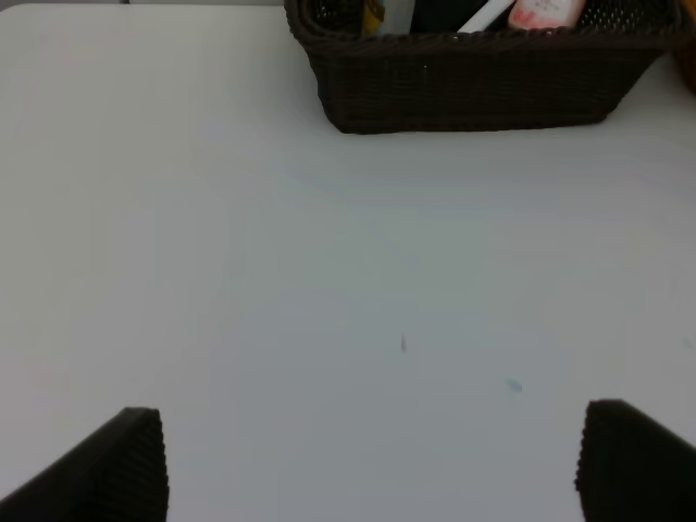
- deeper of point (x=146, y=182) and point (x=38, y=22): Point (x=38, y=22).
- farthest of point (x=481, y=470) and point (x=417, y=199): Point (x=417, y=199).
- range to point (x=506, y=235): 468 millimeters.
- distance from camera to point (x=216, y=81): 557 millimeters.
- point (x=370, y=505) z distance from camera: 350 millimeters.
